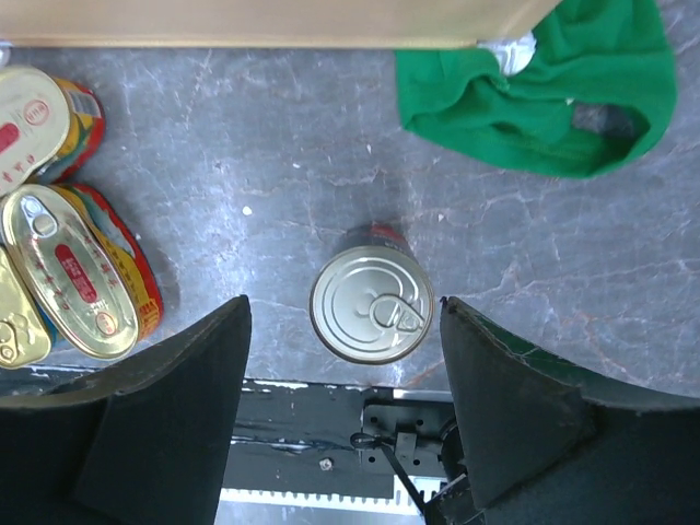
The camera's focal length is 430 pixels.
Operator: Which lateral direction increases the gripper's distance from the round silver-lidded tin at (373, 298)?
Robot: Left.
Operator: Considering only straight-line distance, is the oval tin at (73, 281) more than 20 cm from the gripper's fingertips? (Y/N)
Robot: Y.
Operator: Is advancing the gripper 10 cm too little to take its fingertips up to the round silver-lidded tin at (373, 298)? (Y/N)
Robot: N.
